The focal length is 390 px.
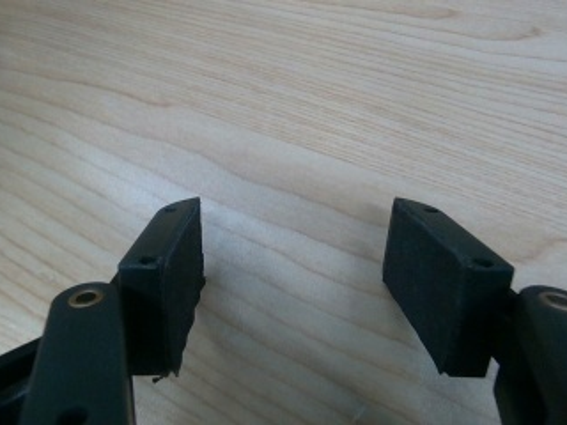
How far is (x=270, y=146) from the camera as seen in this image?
13.3 cm

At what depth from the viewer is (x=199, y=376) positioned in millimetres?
96

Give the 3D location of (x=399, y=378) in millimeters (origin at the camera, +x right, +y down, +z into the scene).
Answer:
(28, 41, 97)

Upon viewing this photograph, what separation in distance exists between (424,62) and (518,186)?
61 millimetres

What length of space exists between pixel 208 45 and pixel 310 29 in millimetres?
44

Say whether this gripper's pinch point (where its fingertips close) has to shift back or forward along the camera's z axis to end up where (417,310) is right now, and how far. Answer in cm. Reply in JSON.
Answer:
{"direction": "back", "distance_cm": 3.1}

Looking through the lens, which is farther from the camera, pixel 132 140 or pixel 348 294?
pixel 132 140

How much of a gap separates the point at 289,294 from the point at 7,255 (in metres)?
0.086

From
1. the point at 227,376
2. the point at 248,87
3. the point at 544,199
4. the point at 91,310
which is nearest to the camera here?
the point at 91,310

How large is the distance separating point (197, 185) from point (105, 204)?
3.0 centimetres

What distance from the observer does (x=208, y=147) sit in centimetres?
13.2

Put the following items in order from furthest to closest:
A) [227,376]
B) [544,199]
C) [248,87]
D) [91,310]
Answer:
[248,87] > [544,199] > [227,376] > [91,310]

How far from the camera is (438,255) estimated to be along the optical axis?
0.245ft

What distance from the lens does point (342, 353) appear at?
0.326ft

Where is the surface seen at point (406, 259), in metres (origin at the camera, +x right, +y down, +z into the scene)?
(0.027, 0.010, 0.086)

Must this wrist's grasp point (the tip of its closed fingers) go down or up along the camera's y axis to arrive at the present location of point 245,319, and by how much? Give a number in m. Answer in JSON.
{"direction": "down", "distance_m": 0.020}

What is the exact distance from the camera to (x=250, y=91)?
0.146 metres

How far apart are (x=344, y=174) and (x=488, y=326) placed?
6.8cm

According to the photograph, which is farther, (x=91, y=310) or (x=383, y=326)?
(x=383, y=326)

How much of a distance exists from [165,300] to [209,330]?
1.55 inches

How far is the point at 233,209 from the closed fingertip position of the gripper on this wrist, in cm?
2.0

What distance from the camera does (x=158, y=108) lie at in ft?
0.464

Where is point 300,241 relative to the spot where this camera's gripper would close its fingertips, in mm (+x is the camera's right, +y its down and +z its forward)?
(4, 0, 2)

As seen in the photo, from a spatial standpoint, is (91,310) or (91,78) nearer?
(91,310)

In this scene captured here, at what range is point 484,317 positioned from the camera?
0.069 m

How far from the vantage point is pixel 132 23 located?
6.59 inches

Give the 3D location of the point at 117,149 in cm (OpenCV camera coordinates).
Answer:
(-5.9, -2.2, 13.2)
